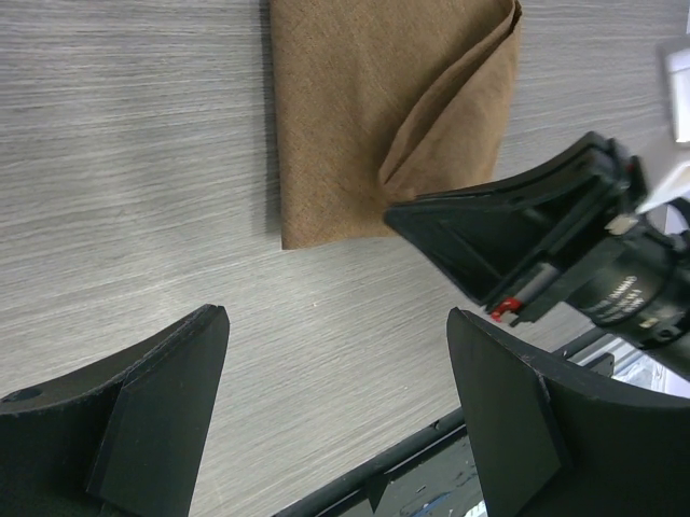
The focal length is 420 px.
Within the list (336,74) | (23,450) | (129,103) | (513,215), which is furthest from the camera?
(336,74)

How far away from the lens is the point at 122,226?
258 mm

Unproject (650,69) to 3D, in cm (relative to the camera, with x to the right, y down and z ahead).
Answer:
(40.1, -25.2, 55.2)

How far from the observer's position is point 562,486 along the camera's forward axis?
73 mm

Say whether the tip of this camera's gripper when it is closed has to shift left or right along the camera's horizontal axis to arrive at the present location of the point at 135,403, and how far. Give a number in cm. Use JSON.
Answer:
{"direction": "left", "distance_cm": 3.7}

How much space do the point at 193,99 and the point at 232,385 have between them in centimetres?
20.2

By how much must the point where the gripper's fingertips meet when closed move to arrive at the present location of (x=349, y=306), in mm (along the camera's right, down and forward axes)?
(6, 21, 213)

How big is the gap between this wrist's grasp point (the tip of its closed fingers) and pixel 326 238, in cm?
15.7

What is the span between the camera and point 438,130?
33.0 cm

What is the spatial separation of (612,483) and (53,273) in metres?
0.278

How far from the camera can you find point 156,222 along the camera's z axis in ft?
0.880

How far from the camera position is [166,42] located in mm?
252

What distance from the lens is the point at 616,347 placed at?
648 mm

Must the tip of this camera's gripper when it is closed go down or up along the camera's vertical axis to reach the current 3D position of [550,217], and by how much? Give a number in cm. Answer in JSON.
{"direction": "up", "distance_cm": 4.0}

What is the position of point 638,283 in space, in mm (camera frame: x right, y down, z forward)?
(143, 11, 205)

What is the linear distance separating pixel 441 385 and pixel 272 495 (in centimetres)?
19.9

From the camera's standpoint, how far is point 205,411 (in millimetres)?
123

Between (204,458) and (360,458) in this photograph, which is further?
(360,458)

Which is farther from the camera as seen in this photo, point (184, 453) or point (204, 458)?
point (204, 458)

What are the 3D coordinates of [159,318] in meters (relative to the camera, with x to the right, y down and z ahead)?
(-0.124, 0.038, 0.280)

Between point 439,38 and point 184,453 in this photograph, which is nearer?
point 184,453

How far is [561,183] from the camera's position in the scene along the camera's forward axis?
0.648 ft

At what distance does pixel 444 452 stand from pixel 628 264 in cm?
33.7

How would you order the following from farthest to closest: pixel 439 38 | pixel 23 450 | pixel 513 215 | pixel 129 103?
pixel 439 38, pixel 129 103, pixel 513 215, pixel 23 450

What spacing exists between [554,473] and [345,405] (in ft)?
1.058

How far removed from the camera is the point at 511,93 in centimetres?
39.3

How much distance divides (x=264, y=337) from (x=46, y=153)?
0.182 meters
